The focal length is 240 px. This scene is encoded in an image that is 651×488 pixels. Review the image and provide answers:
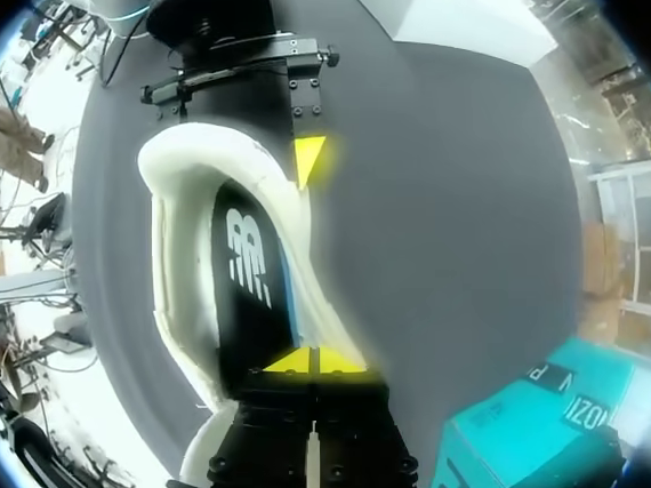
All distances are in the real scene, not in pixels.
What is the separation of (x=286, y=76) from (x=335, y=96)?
5.1cm

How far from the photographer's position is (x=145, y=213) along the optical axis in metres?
0.173

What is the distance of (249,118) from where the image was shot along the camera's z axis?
0.595 ft

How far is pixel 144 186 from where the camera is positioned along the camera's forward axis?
0.172 meters

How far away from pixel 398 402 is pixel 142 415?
294 millimetres

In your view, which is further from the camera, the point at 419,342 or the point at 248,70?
the point at 419,342

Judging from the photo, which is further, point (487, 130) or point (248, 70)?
point (487, 130)

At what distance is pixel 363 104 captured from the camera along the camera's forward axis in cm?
19.0

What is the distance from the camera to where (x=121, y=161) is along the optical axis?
17.0 cm

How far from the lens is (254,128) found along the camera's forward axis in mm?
182

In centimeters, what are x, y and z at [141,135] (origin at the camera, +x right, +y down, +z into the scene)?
(-18.3, -11.4, 17.2)

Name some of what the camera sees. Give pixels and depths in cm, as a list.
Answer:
- insole [251,269]: 12.8 cm

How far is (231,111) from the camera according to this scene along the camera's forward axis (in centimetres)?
18.0

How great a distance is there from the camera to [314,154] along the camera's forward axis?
0.148 meters

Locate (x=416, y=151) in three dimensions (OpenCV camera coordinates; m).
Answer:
(0.080, -0.083, 0.193)

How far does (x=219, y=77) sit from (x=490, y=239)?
271mm

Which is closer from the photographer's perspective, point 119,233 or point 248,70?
point 248,70

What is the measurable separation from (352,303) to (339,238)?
5.2 centimetres
